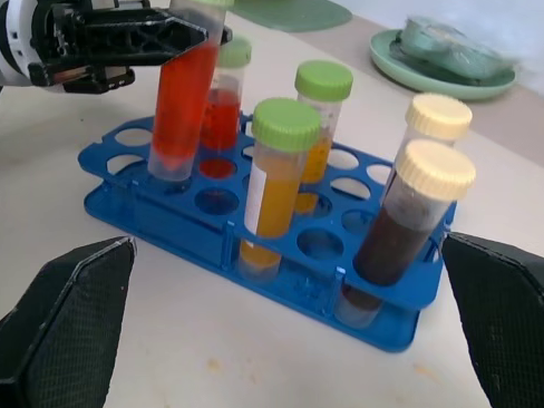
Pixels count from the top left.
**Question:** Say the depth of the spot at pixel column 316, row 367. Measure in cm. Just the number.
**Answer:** 24.7

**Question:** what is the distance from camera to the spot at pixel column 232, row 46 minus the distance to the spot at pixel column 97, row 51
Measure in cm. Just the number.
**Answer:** 4.4

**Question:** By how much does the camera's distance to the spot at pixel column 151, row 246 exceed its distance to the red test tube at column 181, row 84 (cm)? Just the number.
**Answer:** 4.8

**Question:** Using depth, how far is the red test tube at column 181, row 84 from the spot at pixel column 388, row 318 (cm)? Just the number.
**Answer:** 18.8

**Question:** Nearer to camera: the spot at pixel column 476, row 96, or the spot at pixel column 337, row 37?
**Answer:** spot at pixel column 476, row 96

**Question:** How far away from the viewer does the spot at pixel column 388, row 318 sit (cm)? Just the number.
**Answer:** 27.5

